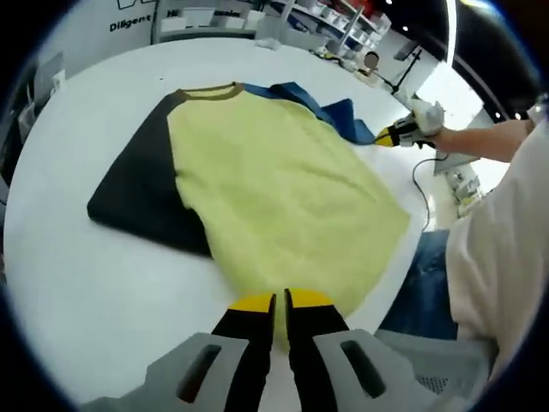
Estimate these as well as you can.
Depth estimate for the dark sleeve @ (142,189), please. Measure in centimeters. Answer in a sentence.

From where the picture was taken, the dark sleeve @ (142,189) is about 15.4 cm away.

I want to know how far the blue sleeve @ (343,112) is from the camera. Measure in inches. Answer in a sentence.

The blue sleeve @ (343,112) has a depth from the camera of 13.7 in.

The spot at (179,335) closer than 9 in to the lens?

Yes.

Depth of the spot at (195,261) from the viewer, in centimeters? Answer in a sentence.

Seen from the camera, the spot at (195,261) lies at a depth of 14.5 cm.

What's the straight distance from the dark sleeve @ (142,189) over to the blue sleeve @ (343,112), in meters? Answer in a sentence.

The segment joining the dark sleeve @ (142,189) and the blue sleeve @ (343,112) has a length of 0.397 m.

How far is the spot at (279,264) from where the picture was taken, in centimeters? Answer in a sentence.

The spot at (279,264) is at a depth of 16.9 cm.

